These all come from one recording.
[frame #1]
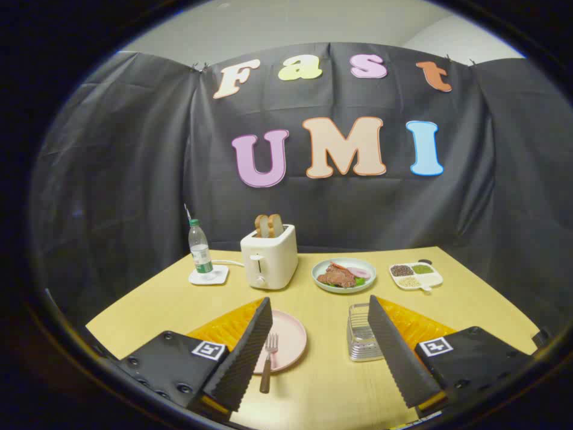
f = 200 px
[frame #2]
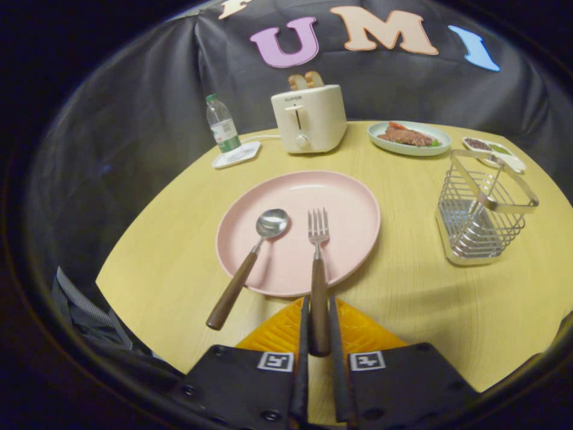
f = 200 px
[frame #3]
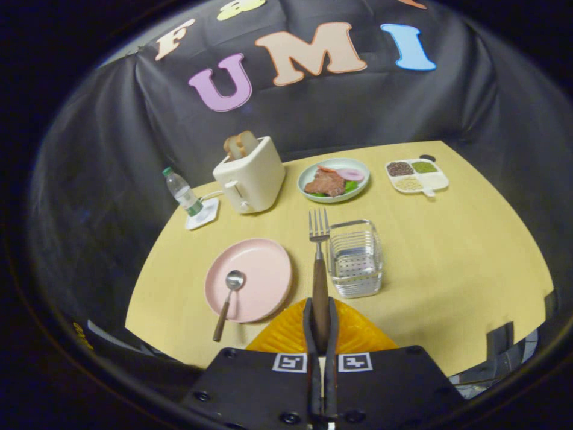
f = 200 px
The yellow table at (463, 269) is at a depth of 9.2 in.
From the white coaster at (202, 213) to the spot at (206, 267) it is 10.9 in.
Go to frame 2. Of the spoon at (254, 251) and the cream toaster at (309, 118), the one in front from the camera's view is the spoon.
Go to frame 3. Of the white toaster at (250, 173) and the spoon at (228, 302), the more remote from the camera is the white toaster.
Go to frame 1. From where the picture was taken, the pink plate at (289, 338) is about 13.2 in away.
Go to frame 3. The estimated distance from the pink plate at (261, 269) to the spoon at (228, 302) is 4.3 in.
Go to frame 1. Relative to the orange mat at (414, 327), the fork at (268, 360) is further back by 7.8 in.
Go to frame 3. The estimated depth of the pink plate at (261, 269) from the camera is 15.8 in.
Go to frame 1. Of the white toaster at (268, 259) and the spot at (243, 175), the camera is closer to the white toaster at (268, 259).
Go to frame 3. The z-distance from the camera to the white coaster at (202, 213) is 26.7 in.
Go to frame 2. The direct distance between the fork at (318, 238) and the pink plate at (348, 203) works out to 2.9 in.
